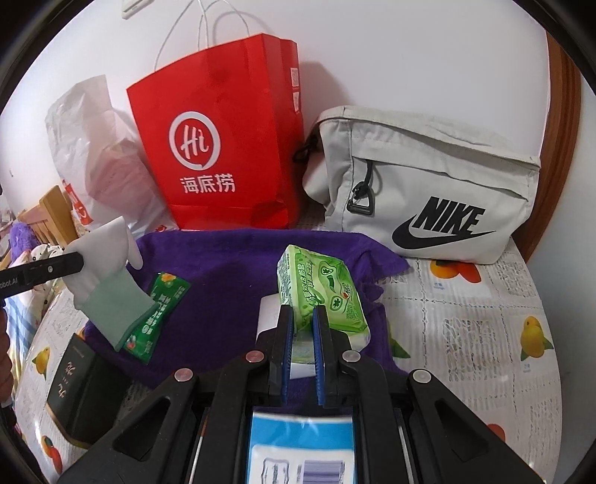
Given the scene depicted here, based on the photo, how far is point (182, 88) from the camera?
19.6cm

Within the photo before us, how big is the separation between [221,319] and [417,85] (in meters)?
0.424

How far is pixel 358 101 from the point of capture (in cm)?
28.9

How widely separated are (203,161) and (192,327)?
0.685ft

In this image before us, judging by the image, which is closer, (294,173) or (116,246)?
(116,246)

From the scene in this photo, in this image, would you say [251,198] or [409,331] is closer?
[409,331]

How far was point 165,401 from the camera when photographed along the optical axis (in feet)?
0.164

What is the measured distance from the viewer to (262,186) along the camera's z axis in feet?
0.919

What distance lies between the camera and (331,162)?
26.1 cm

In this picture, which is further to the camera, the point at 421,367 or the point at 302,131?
the point at 302,131

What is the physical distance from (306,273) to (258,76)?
0.207 metres

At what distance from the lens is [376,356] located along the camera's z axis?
17.2 centimetres

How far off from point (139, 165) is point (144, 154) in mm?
59

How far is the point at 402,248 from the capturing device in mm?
269

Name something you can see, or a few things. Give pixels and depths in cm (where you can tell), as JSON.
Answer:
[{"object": "green sachet", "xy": [158, 309]}, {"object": "grey Nike bag", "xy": [428, 186], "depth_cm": 21.9}, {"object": "green tissue pack", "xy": [320, 287], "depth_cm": 14.2}]

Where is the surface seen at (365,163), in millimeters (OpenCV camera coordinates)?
(71, -102, 240)

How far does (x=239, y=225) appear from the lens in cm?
33.1

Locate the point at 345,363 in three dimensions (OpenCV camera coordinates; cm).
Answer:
(1.5, 3.9, 7.3)
